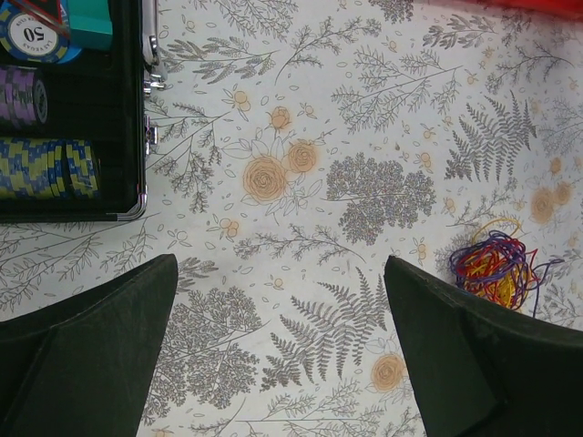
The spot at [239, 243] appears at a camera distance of 30.7 cm.
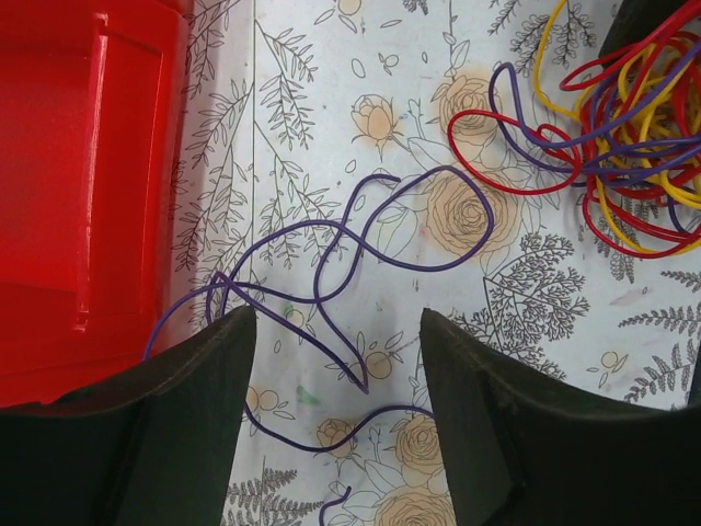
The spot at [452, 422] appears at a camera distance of 11.2 cm.
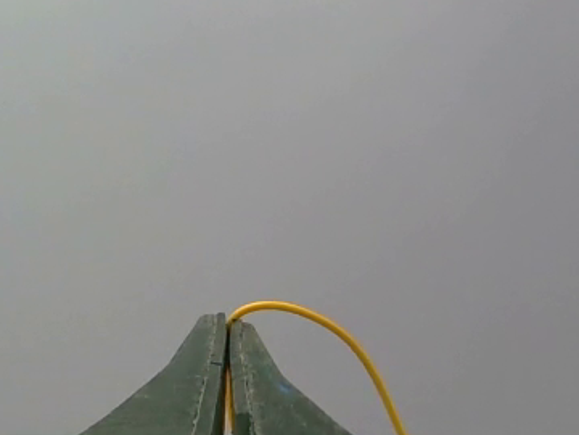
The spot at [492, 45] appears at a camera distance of 53.6 cm.
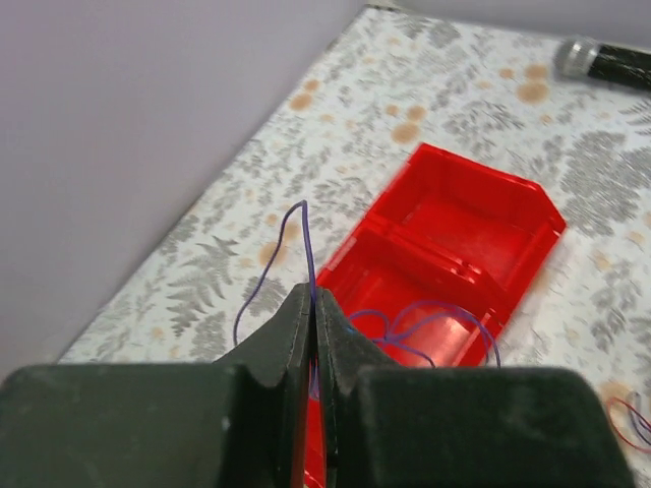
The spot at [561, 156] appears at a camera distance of 49.7 cm.
